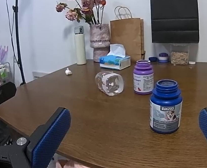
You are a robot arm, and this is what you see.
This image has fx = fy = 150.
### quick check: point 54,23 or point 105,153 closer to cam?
point 105,153

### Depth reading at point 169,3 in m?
0.649 m

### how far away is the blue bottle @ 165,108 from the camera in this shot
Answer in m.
0.257 m

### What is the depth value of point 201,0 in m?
0.645 m

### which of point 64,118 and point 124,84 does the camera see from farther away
point 124,84

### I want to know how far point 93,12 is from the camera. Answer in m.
0.841 m

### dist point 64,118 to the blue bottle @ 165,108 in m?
0.204 m

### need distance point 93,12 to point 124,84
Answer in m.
0.519 m

